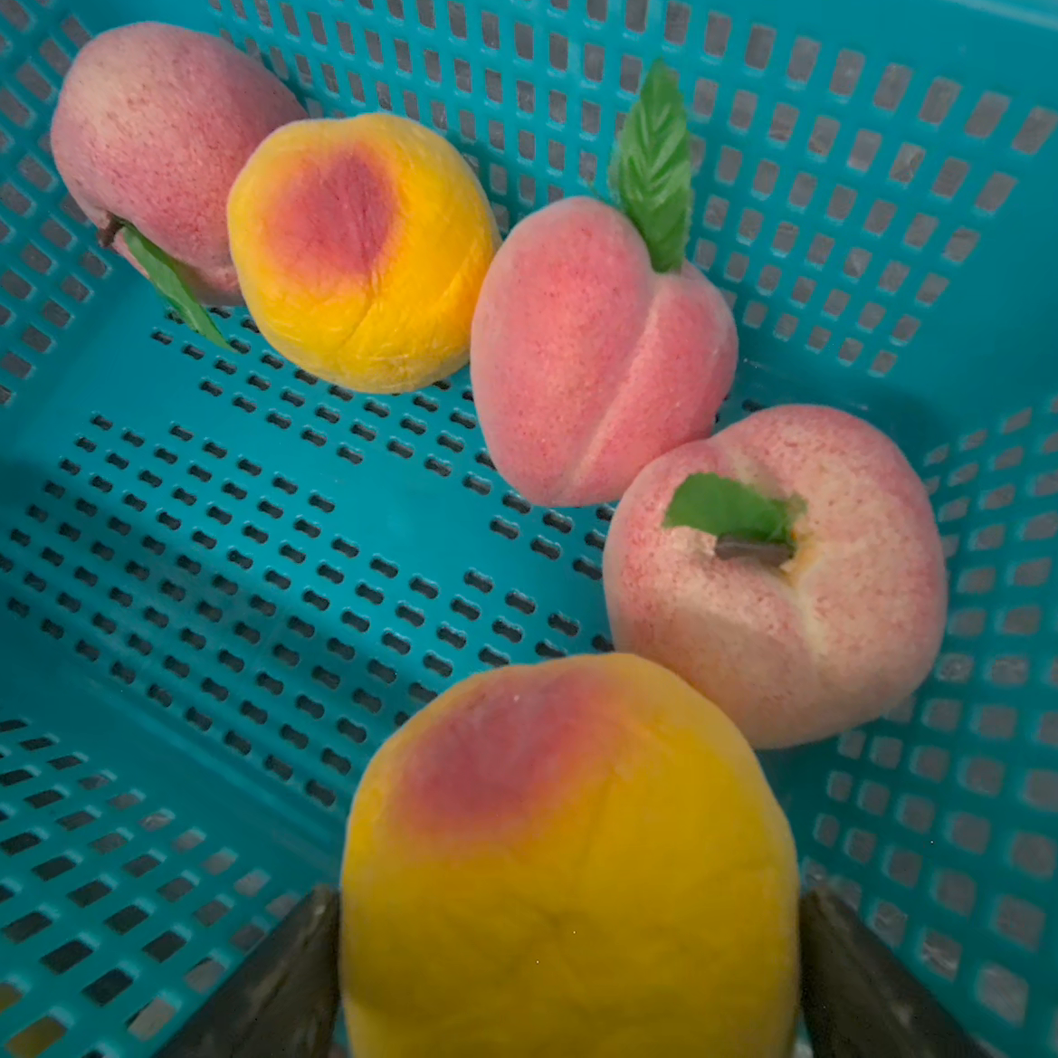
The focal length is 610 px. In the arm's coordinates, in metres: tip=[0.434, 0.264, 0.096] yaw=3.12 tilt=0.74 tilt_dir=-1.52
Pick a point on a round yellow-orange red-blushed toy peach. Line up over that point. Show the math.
Round yellow-orange red-blushed toy peach: at (568, 864)
Spot straight below the gripper: (575, 859)
Error right in the picture ≈ 0.001 m
Error up in the picture ≈ 0.004 m
Picture right, in the arm's axes = (cos(yaw), sin(yaw)) = (cos(3.12), sin(3.12)) = (-1.000, 0.022)
Picture up, in the arm's axes = (-sin(yaw), cos(yaw)) = (-0.022, -1.000)
Move = error right * picture right + error up * picture up = 0.001 * (-1.000, 0.022) + 0.004 * (-0.022, -1.000) = (-0.001, -0.004) m
Goal = tip + move = (0.434, 0.264) + (-0.001, -0.004) = (0.433, 0.260) m
Length of the move = sqrt((-0.001)^2 + (-0.004)^2) = 0.004 m
Already lined up (within 0.02 m)? 0.004 < 0.02, so yes
